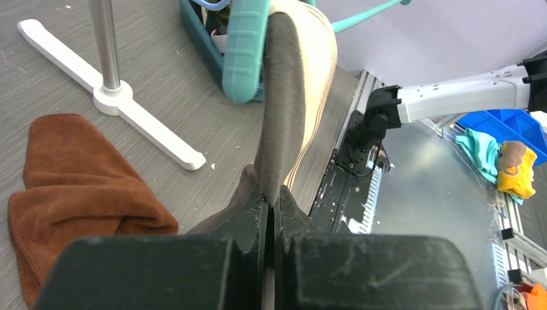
From the viewpoint of this photo, the point at (294, 132) is 0.111 m away.
The depth of the point at (476, 172) is 0.822 m.
The point at (339, 199) is at a depth of 0.557 m.
